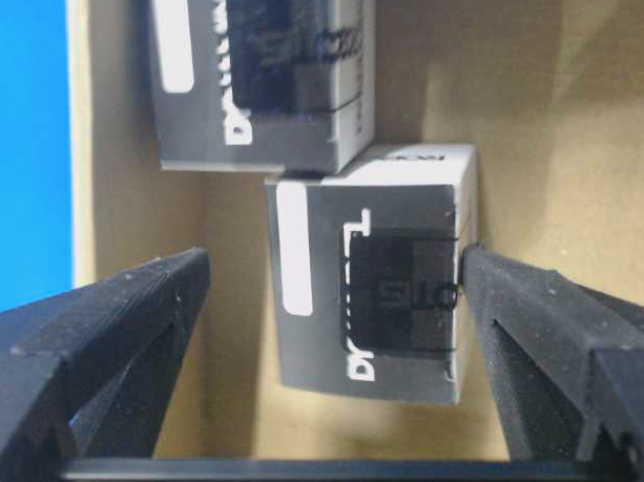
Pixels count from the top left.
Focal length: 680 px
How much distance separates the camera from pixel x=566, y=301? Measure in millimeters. 112 millimeters
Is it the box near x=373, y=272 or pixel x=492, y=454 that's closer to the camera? the box near x=373, y=272
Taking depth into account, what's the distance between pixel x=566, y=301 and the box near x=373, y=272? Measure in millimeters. 63 millimeters
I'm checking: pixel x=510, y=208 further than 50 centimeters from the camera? no
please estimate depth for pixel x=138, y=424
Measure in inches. 4.7 inches
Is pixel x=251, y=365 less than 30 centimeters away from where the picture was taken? yes
